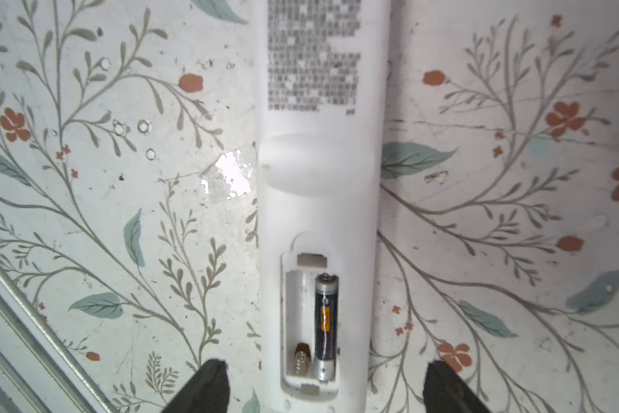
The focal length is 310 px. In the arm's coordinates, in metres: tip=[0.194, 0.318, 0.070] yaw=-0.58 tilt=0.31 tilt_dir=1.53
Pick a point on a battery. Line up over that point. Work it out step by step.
Battery: at (325, 283)
Going straight down, the gripper lands at: (336, 317)
Error right in the image ≈ -0.005 m
Error up in the image ≈ 0.013 m
Image right, in the arm's axes = (cos(yaw), sin(yaw)) = (cos(-0.58), sin(-0.58)) = (0.836, -0.548)
Image up, in the arm's axes = (-sin(yaw), cos(yaw)) = (0.548, 0.836)
Move = error right × image right + error up × image up = -0.005 × (0.836, -0.548) + 0.013 × (0.548, 0.836) = (0.003, 0.014) m
Target = tip + move = (0.194, 0.318) + (0.003, 0.014) = (0.197, 0.332) m
Length of the move = √(0.003² + 0.014²) = 0.014 m
Lined up before moving (within 0.02 m)? 0.014 < 0.02, so yes
